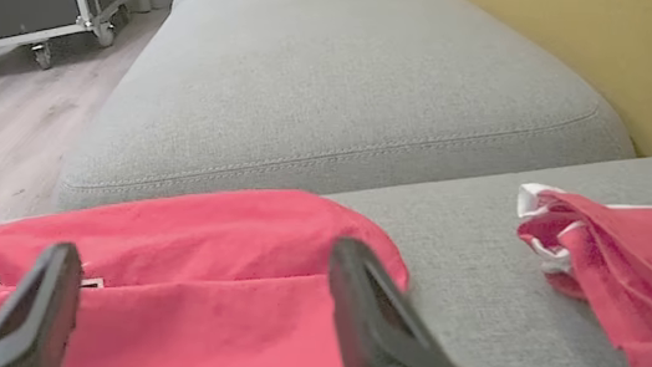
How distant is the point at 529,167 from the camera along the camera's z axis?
58.6 cm

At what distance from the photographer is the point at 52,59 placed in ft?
8.46

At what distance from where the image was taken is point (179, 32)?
0.99 meters

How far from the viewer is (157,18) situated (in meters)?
3.11

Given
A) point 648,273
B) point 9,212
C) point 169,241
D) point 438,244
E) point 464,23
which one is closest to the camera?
point 648,273

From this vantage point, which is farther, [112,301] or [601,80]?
[601,80]

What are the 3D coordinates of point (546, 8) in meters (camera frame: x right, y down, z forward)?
(0.255, -0.207, 0.806)

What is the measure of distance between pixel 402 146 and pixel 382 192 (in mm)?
159

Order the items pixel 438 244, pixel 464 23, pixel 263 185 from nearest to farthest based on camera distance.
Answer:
1. pixel 438 244
2. pixel 263 185
3. pixel 464 23

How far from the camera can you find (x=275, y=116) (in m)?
0.60

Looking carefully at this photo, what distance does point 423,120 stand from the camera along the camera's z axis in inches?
23.10

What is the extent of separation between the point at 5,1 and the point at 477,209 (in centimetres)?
251.2

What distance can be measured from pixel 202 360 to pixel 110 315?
0.141 ft

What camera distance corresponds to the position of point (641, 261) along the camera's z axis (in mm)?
215

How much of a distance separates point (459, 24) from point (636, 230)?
603mm

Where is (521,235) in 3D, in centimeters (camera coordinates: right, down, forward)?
(8.2, 2.3, 28.8)

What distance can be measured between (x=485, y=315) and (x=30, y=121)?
1.86 metres

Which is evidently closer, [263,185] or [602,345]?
[602,345]

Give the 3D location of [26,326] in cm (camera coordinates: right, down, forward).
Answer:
(-4.2, 2.0, 7.9)

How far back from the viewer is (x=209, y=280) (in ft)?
0.91

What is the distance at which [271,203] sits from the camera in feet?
1.09

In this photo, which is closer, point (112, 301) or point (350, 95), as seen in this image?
point (112, 301)
